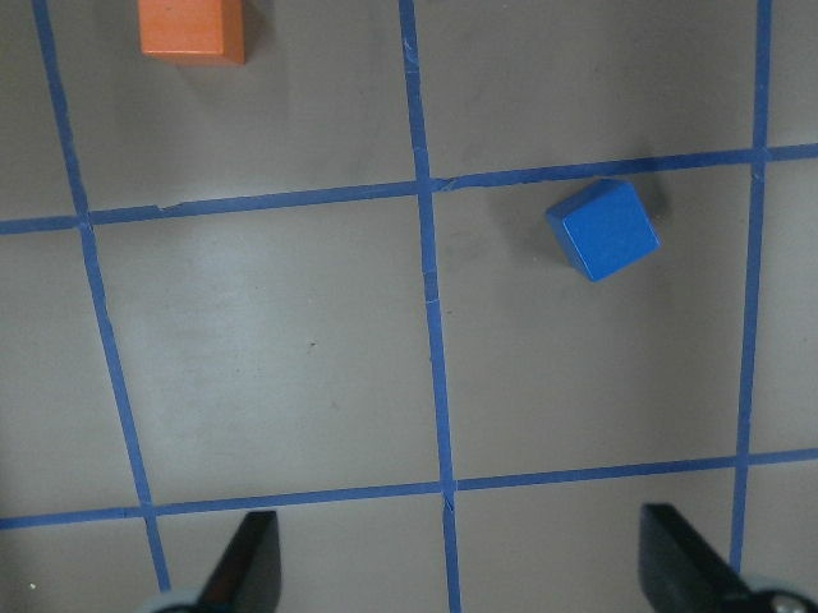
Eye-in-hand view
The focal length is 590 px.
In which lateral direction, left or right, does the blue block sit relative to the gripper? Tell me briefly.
I'm going with right.
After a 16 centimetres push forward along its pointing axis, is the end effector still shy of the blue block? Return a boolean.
True
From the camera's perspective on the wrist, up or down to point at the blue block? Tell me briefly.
In the picture, up.
